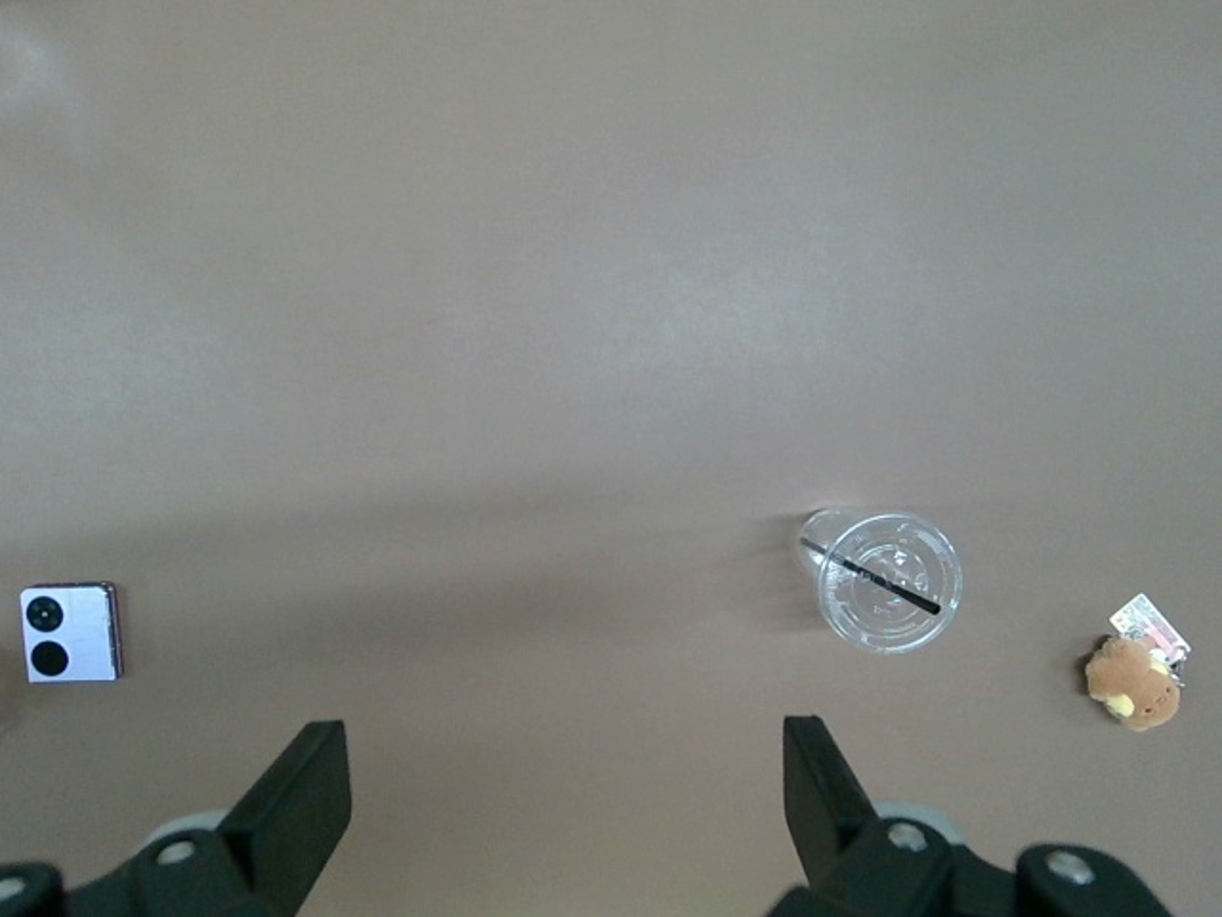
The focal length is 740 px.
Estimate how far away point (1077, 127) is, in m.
0.604
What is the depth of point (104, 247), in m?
0.620
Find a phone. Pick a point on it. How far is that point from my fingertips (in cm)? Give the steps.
Where the fingertips would meet: at (566, 730), depth ≈ 16.4 cm
Phone: at (73, 633), depth ≈ 63.1 cm
Ahead = object depth - fingertip depth = 63.1 - 16.4 = 46.7 cm
Right of the fingertips ≈ -45.6 cm
Down from the fingertips ≈ 8.8 cm
Straight-line distance = √(ahead² + right² + down²) = √(46.7² + (-45.6)² + 8.8²) = 65.9 cm
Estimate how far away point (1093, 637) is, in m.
0.645
